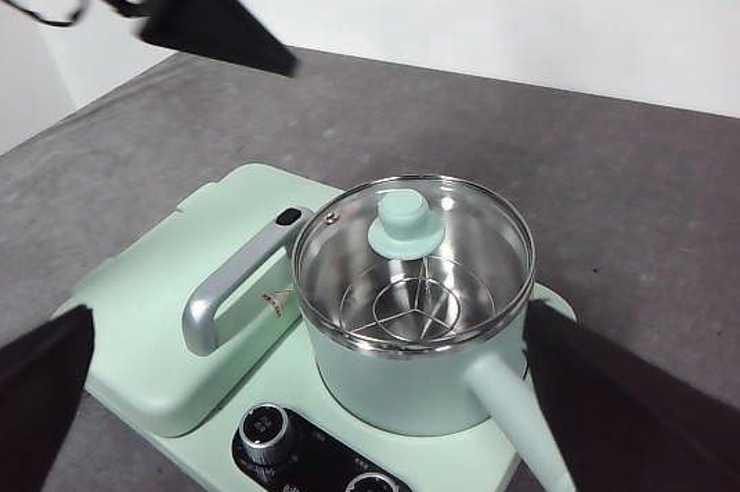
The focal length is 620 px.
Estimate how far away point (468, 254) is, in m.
0.43
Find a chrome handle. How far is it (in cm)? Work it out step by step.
Pixel: (280, 234)
Edge pixels: (185, 345), (290, 208)
Apparent size = sqrt((290 - 185)^2 + (345 - 208)^2) = 173 px
Physical size: about 13.2 cm
Depth = focal length * physical size / apparent size = 620 * 13.2 / 173 = 47.3 cm
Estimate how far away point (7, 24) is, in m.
1.49
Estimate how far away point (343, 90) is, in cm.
90.7
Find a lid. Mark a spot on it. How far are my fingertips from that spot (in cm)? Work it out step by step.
Where the fingertips would meet: at (313, 323), depth: about 12.3 cm
Lid: at (437, 238), depth: about 39.4 cm
Forward = object depth - fingertip depth = 39.4 - 12.3 = 27.1 cm
Right of the fingertips: about 8.1 cm
Down from the fingertips: about 1.1 cm
Distance = sqrt(forward^2 + right^2 + down^2) = sqrt(27.1^2 + 8.1^2 + 1.1^2) = 28.3 cm
